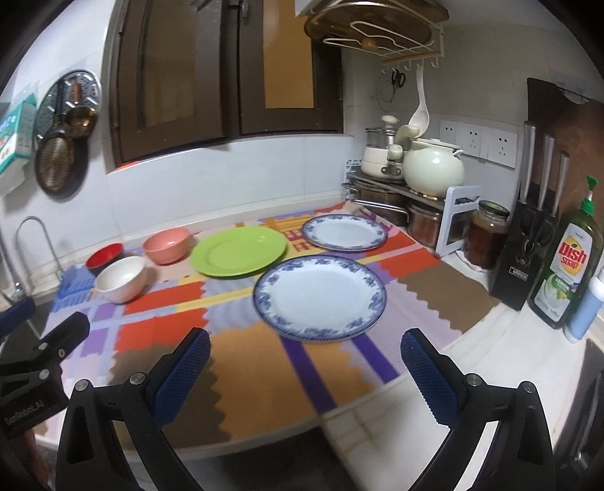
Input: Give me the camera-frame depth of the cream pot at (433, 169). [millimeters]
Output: 396
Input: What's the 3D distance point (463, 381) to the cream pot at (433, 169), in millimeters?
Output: 452
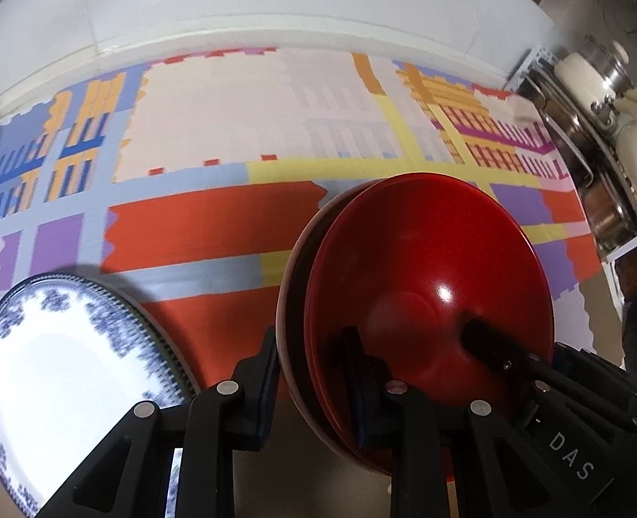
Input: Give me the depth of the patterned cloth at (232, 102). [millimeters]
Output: 241
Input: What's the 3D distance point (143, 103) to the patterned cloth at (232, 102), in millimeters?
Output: 103
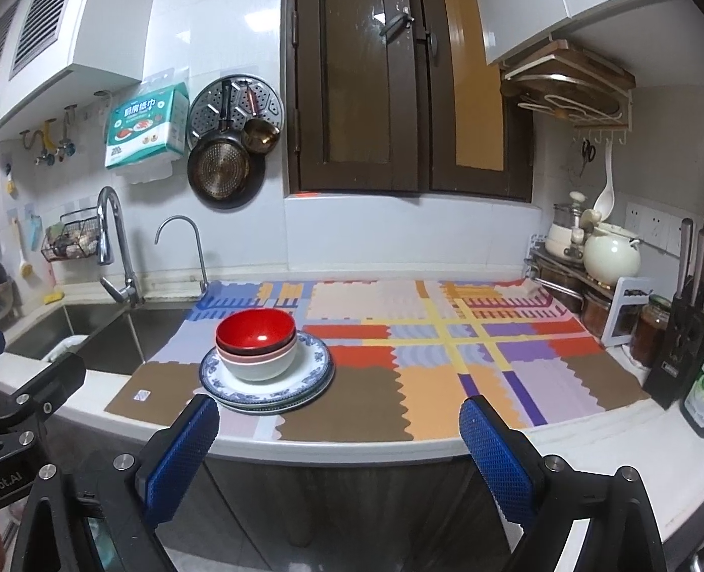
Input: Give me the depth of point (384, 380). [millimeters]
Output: 462
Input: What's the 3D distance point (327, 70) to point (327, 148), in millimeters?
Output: 237
